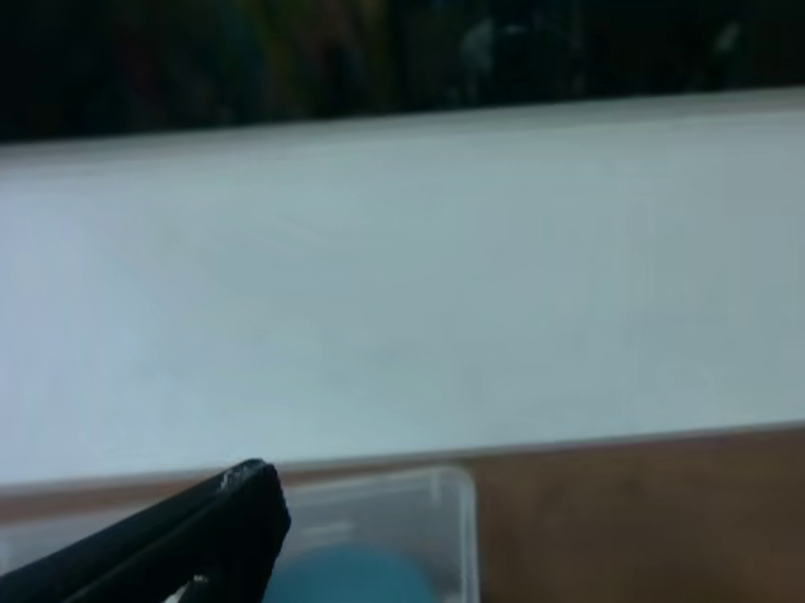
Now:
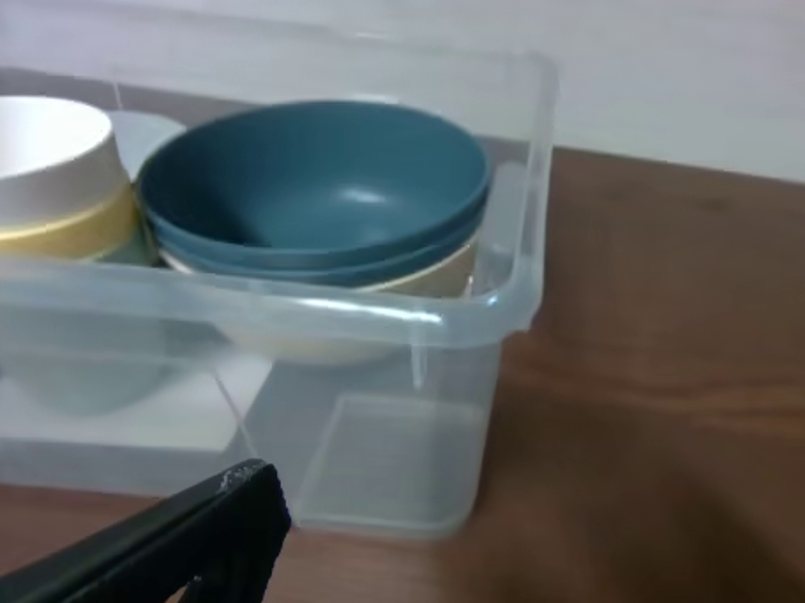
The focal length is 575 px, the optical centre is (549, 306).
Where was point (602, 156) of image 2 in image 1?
[526, 444]
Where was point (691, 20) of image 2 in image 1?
[569, 347]
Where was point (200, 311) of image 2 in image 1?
out of view
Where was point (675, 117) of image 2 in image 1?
[577, 410]
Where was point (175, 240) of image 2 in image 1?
out of view
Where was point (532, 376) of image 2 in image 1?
out of view
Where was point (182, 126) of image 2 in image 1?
hidden
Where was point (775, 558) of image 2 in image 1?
out of view
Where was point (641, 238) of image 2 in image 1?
[572, 548]
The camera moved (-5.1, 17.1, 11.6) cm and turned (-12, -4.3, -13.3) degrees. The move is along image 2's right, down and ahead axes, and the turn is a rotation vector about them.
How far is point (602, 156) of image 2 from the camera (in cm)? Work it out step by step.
Match in image 1: (526, 444)
Lens distortion: small
With the camera's turn undone = (526, 444) rotated by (12, 4.3, 13.3) degrees = (552, 318)
Shift in y = 318 - 156 = 162 px
Pixels from centre = 318 - 306 = 12 px
Depth = (focal length · move down - pixels from centre · move ahead) / shift = (575 · 17.1 - 12 · 11.6) / 162 = (9832.5 - 139.2) / 162 = 9693.3 / 162 = 59.8 cm
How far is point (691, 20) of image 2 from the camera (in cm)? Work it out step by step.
Match in image 1: (569, 347)
Lens distortion: small
With the camera's turn undone = (569, 347) rotated by (12, 4.3, 13.3) degrees = (616, 236)
Shift in y = 236 - 20 = 216 px
Pixels from centre = 236 - 306 = -70 px
Depth = (focal length · move down - pixels from centre · move ahead) / shift = (575 · 17.1 - (-70) · 11.6) / 216 = (9832.5 - (-812)) / 216 = 10644.5 / 216 = 49.3 cm
